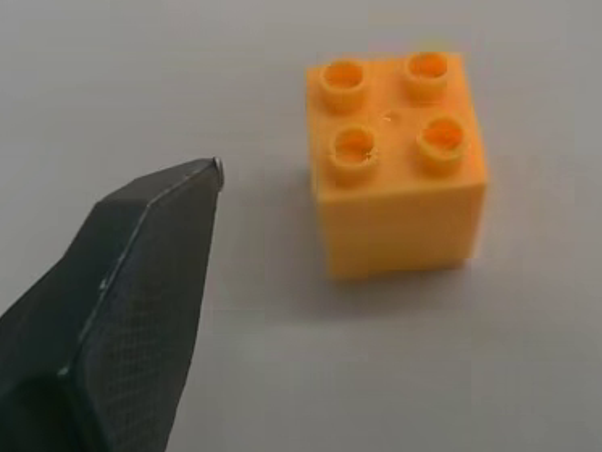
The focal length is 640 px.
How long is the yellow-orange cube, as best you can tell? About 4.0cm.
I'd like to know the width of the yellow-orange cube. About 2.9cm.
Along the viewing direction, how far away is the yellow-orange cube? About 10.5cm.
